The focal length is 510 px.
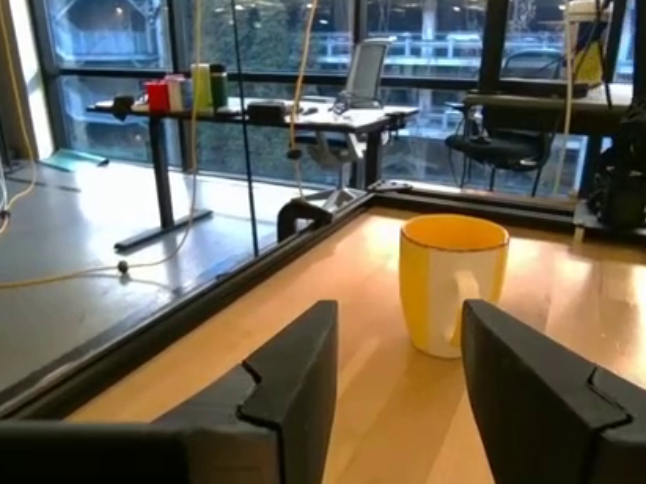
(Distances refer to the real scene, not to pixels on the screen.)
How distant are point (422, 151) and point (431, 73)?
480mm

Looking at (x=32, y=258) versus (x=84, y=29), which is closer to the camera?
(x=32, y=258)

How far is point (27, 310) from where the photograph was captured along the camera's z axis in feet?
7.514

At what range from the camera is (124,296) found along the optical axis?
7.909 feet

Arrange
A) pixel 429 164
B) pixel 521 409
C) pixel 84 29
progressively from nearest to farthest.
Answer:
pixel 521 409 → pixel 429 164 → pixel 84 29

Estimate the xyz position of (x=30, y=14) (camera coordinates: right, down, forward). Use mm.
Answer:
(-2342, -1823, 4101)

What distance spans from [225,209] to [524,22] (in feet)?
7.076

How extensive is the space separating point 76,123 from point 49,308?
2658mm

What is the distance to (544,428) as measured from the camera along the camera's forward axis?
6.8cm

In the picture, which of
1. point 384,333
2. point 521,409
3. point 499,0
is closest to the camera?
point 521,409

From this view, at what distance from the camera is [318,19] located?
3246 mm

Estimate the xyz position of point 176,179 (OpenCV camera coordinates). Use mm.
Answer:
(-1092, -467, 3850)

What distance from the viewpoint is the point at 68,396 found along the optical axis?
1.200ft

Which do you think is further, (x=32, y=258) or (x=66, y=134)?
(x=66, y=134)

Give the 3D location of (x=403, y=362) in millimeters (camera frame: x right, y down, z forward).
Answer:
(67, 99, 420)

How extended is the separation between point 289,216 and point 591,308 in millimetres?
403

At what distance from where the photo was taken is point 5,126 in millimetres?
4301

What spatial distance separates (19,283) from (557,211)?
2554 millimetres

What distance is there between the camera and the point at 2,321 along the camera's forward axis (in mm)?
2203

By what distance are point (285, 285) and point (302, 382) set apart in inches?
19.16

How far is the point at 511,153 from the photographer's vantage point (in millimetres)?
2563

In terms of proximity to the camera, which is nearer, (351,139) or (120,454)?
(120,454)

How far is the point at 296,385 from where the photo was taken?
68 mm
